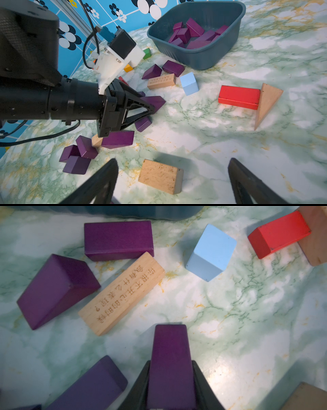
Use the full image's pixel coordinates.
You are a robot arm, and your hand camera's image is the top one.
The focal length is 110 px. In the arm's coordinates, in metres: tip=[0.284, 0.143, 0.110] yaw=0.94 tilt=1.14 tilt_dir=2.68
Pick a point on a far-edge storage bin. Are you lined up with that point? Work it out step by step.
Far-edge storage bin: at (200, 56)
Going straight down, the gripper lands at: (193, 177)
Error right in the picture ≈ 0.045 m
Error up in the picture ≈ 0.185 m
Picture right, in the arm's axes = (cos(yaw), sin(yaw)) = (cos(0.94), sin(0.94)) = (0.590, 0.808)
Picture up, in the arm's axes = (-sin(yaw), cos(yaw)) = (-0.808, 0.590)
Move = error right × picture right + error up × picture up = 0.045 × (0.590, 0.808) + 0.185 × (-0.808, 0.590) = (-0.123, 0.146) m
Goal = tip + move = (0.284, 0.143) + (-0.123, 0.146) = (0.161, 0.289) m
Length of the move = √((-0.123)² + 0.146²) = 0.191 m
Lined up (within 0.02 m)? 0.191 ≥ 0.02, so no
